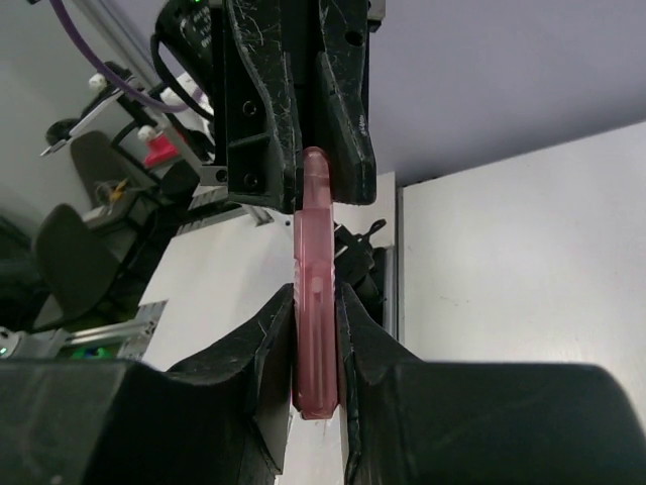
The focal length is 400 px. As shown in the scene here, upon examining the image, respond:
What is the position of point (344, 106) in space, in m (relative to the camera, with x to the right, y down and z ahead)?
(0.004, -0.043, 0.127)

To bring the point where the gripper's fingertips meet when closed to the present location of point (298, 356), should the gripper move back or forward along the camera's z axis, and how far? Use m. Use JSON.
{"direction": "back", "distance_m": 0.032}

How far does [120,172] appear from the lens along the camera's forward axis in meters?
2.69

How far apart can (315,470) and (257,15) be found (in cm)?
47.9

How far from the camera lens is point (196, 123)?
47.4 centimetres

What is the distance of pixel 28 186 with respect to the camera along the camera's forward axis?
253.8 cm

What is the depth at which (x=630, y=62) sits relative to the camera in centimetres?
58.3

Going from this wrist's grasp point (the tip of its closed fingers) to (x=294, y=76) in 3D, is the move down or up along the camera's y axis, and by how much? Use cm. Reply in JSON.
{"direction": "up", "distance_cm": 8.0}

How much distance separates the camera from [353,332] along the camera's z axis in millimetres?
93

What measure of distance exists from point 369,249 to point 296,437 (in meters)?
0.26

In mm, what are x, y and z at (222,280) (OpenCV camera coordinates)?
(-222, 83, 805)

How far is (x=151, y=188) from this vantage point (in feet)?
9.48

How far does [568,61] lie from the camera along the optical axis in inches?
23.30

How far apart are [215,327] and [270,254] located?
0.571 feet

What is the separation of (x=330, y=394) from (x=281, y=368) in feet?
0.09

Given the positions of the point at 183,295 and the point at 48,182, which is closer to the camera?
the point at 183,295

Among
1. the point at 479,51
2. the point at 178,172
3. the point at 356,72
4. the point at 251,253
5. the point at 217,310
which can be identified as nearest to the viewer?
the point at 356,72

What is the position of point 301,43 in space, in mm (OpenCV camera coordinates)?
(-12, -77, 156)

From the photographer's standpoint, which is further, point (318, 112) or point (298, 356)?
point (318, 112)

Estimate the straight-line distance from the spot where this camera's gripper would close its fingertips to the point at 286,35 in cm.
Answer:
9.8

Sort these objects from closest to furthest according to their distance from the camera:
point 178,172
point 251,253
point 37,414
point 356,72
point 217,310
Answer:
1. point 37,414
2. point 356,72
3. point 217,310
4. point 251,253
5. point 178,172

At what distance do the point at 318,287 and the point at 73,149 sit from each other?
3129mm

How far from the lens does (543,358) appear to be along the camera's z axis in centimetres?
44.1

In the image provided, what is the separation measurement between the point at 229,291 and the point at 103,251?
61.49 inches

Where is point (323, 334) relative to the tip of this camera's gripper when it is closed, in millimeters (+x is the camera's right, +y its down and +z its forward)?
(3, 10, -30)

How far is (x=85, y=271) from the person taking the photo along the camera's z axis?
6.120 feet
